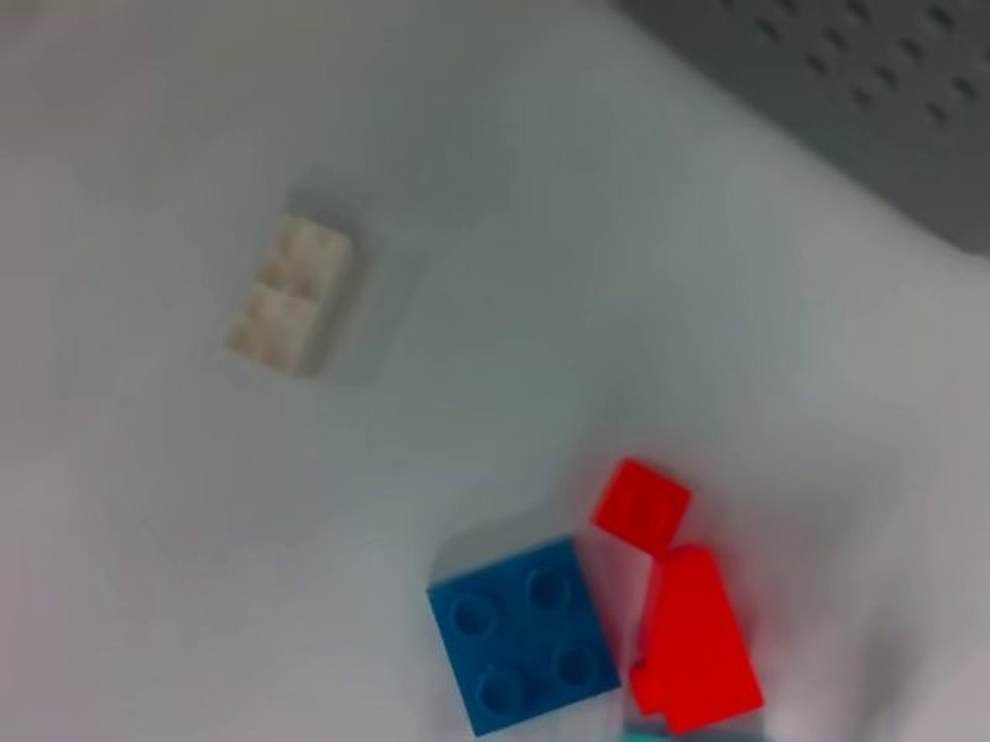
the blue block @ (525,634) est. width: 1.2 inches
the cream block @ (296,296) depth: 7.6 inches
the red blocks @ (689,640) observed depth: 7.2 inches
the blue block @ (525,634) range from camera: 7.3 inches
